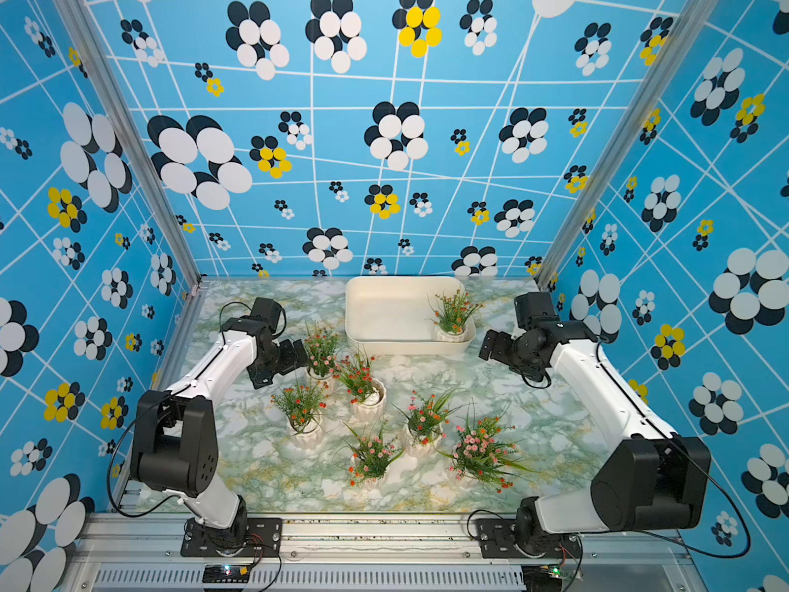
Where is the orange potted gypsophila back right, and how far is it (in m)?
(453, 311), 0.997 m
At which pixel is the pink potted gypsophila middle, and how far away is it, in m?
(423, 431), 0.785 m
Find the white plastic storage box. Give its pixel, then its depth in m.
(387, 316), 1.118 m
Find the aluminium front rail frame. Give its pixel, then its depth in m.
(320, 552), 0.745 m
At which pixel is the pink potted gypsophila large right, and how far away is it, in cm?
(482, 452), 71.6 cm
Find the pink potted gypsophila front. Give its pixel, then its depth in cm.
(372, 454), 73.6 cm
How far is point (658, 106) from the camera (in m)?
0.803
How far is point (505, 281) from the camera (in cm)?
123.4
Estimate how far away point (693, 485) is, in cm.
41.9
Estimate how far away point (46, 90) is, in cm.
65.7
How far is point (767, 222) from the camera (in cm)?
59.5
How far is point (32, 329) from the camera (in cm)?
63.9
